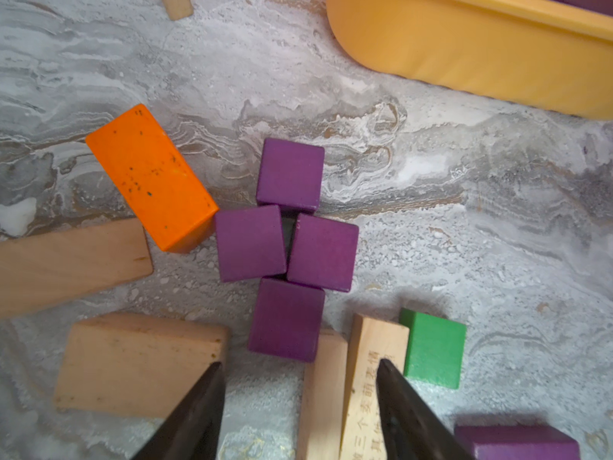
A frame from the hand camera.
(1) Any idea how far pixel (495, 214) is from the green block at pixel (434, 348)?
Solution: 3.5 inches.
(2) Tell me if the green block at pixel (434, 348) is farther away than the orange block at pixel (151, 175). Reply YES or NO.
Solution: YES.
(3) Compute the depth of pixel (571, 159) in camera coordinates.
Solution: 6.9 inches.
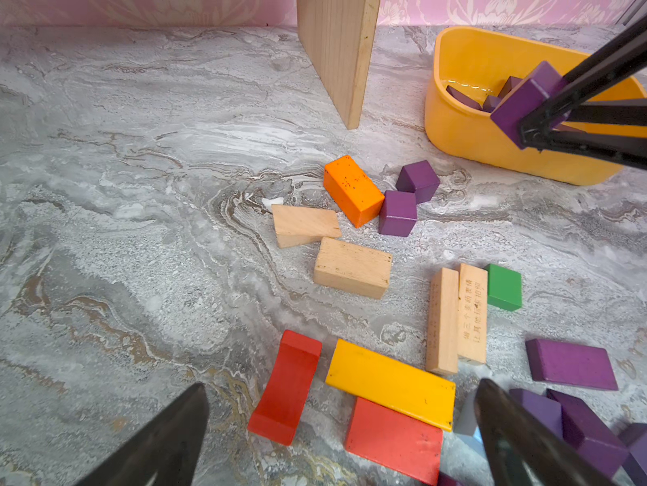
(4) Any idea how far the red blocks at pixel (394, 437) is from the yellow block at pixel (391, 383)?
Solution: 1.2 inches.
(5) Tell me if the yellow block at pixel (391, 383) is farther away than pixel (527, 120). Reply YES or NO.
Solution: YES.
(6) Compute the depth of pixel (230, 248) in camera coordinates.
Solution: 9.9 inches.
